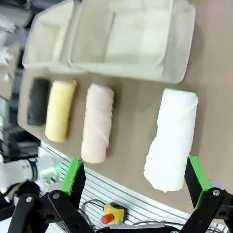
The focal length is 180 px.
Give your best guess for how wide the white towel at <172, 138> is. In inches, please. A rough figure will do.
3 inches

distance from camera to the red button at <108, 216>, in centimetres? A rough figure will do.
62 centimetres

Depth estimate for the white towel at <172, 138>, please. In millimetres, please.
352 millimetres

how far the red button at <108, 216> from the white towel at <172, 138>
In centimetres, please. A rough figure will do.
47 centimetres

